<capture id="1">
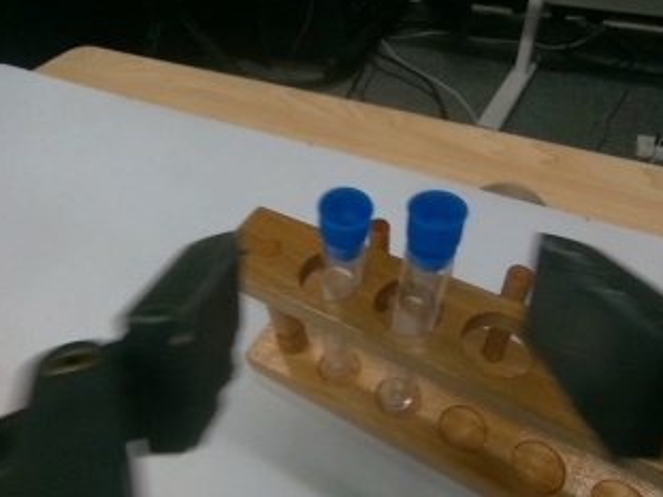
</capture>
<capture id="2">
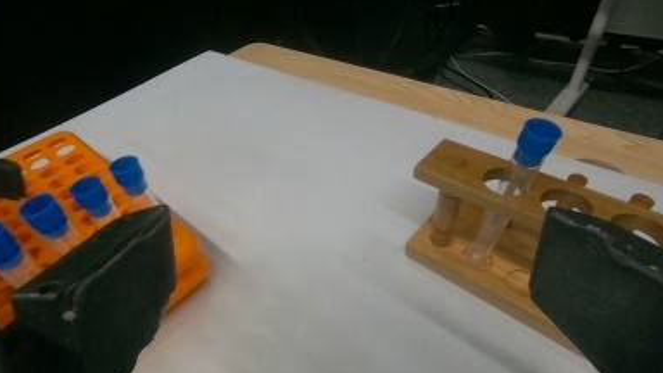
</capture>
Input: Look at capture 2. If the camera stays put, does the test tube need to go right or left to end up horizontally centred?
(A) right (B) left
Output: A
